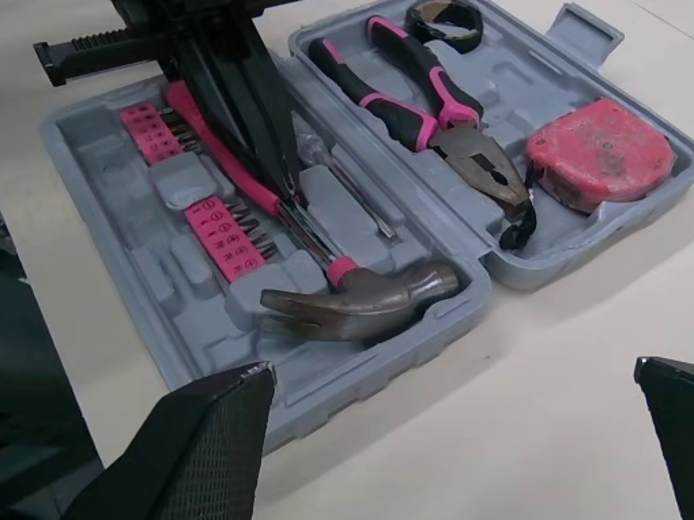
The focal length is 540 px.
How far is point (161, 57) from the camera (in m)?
0.224
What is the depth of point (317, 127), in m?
0.261
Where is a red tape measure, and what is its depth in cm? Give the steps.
Position in the image: (600, 142)
Edges: (539, 185), (658, 131)
Size in the image = √((658 - 539)² + (185 - 131)²) = 131 px
True size ≈ 6.1 cm
Distance = focal length · true size / size in the image = 540 · 6.1 / 131 = 25.1 cm
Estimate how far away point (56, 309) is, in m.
0.216
